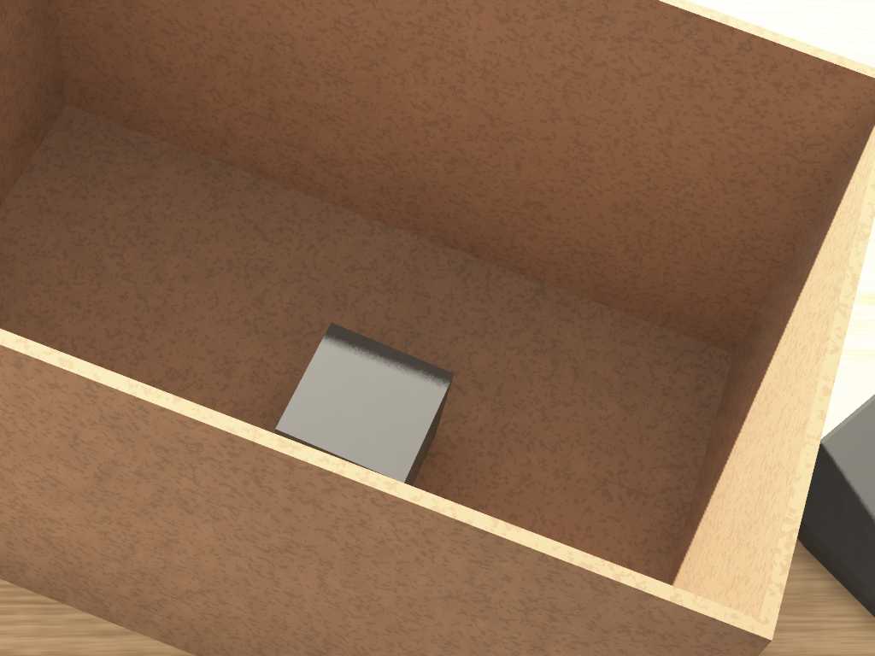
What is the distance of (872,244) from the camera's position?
0.684 meters

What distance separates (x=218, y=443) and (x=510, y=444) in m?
0.212

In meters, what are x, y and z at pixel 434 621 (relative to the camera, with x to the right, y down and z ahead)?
(-0.001, 0.084, 0.456)

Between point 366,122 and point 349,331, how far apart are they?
0.087 m

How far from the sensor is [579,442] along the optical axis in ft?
1.999

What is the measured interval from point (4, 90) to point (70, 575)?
0.604 feet

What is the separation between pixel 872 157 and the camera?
48.7cm

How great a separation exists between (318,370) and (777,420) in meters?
0.162

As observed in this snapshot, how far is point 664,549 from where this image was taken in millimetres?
591

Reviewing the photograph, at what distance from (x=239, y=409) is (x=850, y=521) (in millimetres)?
233

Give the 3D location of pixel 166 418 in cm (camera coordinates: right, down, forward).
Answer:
(-7.0, 2.3, 40.9)

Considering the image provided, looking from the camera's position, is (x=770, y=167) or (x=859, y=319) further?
(x=859, y=319)

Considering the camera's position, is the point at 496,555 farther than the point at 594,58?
No

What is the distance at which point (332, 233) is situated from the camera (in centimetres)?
64.4

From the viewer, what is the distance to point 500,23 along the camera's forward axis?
21.12 inches

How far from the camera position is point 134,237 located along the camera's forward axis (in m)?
0.629

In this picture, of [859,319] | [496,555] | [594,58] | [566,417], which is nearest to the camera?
[496,555]

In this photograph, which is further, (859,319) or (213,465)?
(859,319)

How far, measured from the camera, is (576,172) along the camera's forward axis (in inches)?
23.02

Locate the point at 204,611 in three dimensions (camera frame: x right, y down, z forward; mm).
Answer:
(-75, 91, 510)

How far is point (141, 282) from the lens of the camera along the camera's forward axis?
61.9cm

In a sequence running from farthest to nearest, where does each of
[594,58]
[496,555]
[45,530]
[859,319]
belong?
[859,319] > [594,58] > [45,530] > [496,555]

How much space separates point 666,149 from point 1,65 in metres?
0.241
